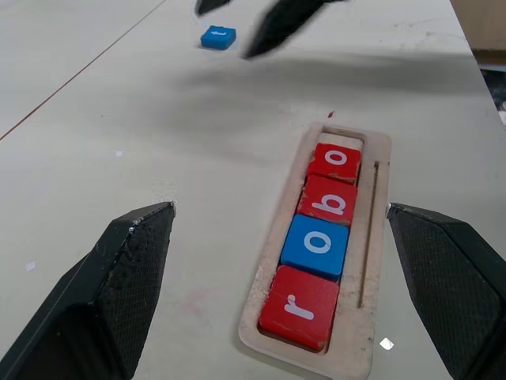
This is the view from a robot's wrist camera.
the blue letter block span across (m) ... 0.037
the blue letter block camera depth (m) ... 0.333
